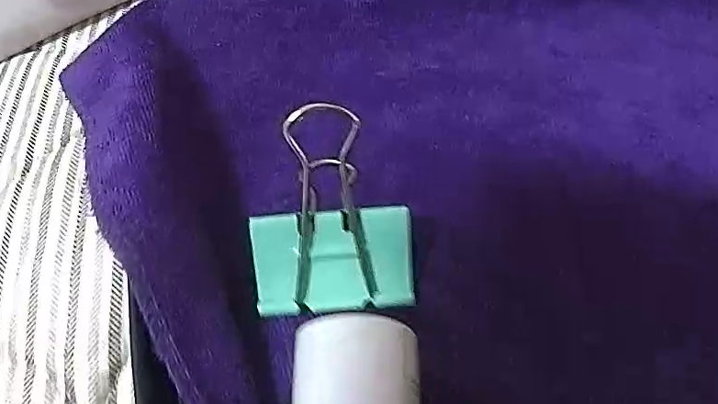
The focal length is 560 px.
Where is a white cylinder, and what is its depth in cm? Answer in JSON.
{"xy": [356, 400], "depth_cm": 11.4}
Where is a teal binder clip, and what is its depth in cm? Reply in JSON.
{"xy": [331, 259], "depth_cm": 14.5}
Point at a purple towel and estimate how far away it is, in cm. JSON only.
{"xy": [560, 122], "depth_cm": 18.6}
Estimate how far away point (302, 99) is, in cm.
19.0
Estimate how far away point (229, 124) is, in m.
0.181
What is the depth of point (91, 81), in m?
0.162
